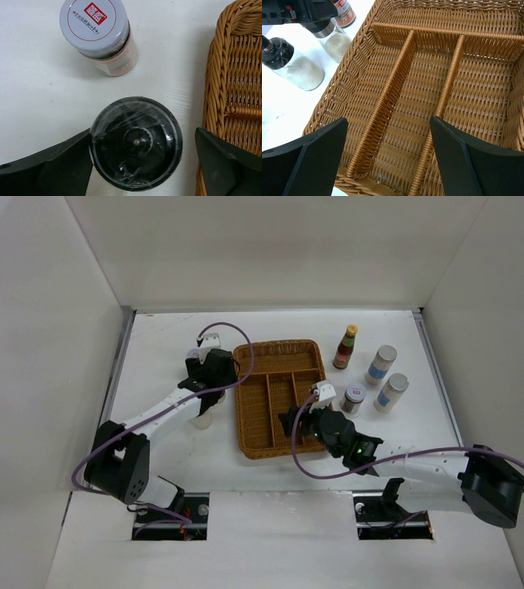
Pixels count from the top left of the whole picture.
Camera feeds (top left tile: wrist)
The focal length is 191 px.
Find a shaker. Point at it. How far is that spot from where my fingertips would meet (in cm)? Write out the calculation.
Where the fingertips would meet: at (146, 132), depth ~ 14.9 cm
Shaker: at (131, 157), depth ~ 12.3 cm
Forward = object depth - fingertip depth = 12.3 - 14.9 = -2.6 cm
Right of the fingertips ~ -0.9 cm
Down from the fingertips ~ 1.3 cm
Straight-line distance = sqrt(forward**2 + right**2 + down**2) = sqrt((-2.6)**2 + (-0.9)**2 + 1.3**2) = 3.0 cm
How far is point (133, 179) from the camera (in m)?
0.12
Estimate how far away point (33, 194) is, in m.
0.07
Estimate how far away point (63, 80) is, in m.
0.26
